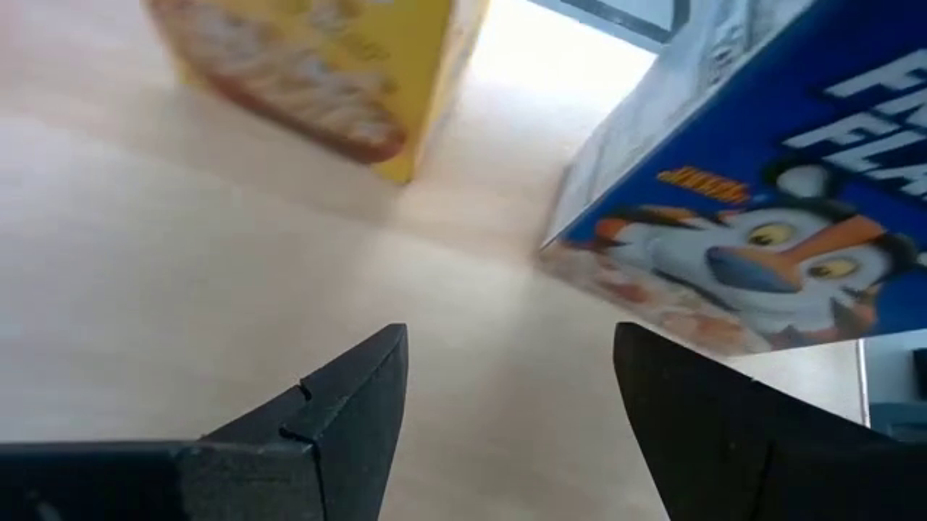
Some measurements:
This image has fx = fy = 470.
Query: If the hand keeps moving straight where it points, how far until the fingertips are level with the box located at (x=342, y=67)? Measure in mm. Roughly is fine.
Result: About 14 mm.
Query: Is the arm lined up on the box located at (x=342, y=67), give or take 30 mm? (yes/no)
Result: No.
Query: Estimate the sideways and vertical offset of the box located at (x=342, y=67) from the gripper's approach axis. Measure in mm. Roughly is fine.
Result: Left 39 mm, up 60 mm.
